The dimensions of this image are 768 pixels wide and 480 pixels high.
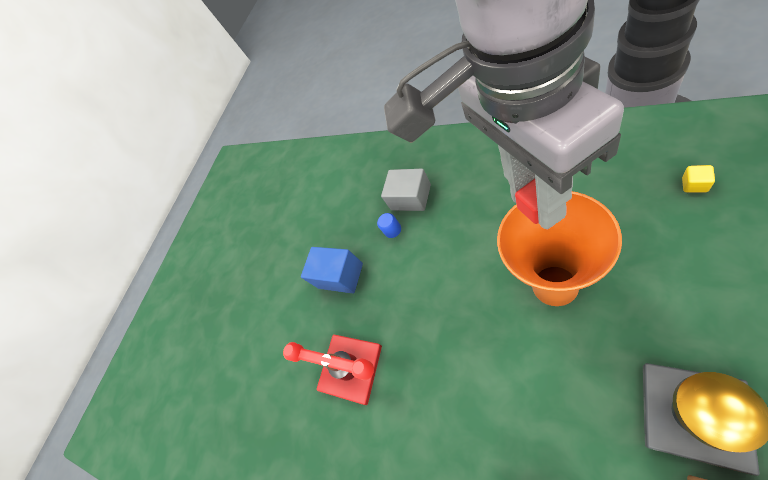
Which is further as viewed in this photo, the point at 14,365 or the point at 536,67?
the point at 14,365

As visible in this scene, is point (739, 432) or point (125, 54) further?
point (125, 54)

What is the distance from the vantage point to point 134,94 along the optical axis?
214.5cm

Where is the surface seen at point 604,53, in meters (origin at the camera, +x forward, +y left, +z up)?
(1.586, -0.976, 0.826)

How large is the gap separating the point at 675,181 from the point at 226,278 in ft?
2.675

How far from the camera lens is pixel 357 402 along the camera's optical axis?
0.533 metres

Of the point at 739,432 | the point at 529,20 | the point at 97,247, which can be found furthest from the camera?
the point at 97,247

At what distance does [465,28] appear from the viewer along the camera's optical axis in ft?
0.635

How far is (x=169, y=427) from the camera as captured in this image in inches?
25.82

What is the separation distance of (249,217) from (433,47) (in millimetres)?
1734

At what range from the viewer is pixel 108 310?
6.833 ft

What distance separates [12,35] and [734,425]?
105.78 inches

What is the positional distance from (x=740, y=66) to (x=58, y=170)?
305.1 centimetres

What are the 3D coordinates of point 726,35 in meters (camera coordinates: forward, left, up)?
(1.400, -1.338, 0.799)

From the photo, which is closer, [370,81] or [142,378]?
[142,378]

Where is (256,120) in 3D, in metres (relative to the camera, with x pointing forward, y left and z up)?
(2.461, 0.876, 0.821)

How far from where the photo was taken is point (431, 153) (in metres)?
0.707

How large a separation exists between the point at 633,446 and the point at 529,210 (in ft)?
0.981

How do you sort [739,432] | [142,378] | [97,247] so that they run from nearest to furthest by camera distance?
[739,432] → [142,378] → [97,247]

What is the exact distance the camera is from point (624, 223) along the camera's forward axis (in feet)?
1.669

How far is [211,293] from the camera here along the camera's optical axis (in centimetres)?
77.1

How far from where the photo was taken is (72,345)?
1.938 metres

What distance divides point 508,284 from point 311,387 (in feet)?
1.157
